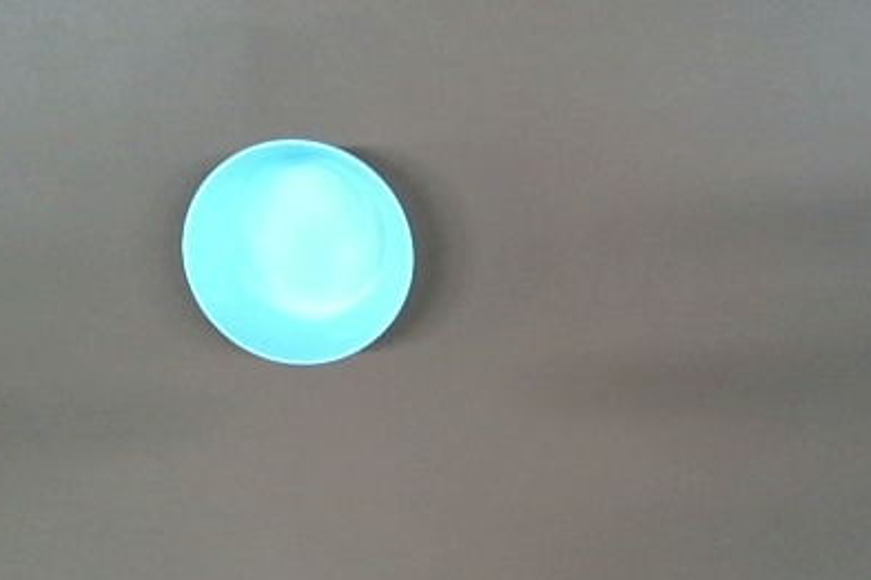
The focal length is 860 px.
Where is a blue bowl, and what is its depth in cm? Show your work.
Pixel: (298, 251)
Endpoints: (182, 253), (415, 253)
Apparent span = 415 − 182 = 233 px
Physical span ≈ 12.4 cm
Depth = focal length × physical span ÷ apparent span = 860 × 12.4 ÷ 233 = 45.8 cm
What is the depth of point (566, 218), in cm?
49.1
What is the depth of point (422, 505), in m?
0.54
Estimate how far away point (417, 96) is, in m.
0.47
